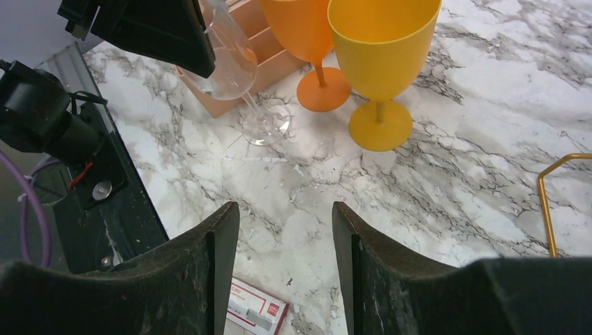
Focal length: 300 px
Teleop check — nudging the hand 10 centimetres forward, would it still be short of the orange disc at [319, 99]?
(A) No
(B) Yes

B

Side of the orange disc at [319, 99] with respect to the end effector: left or right?
(A) left
(B) right

B

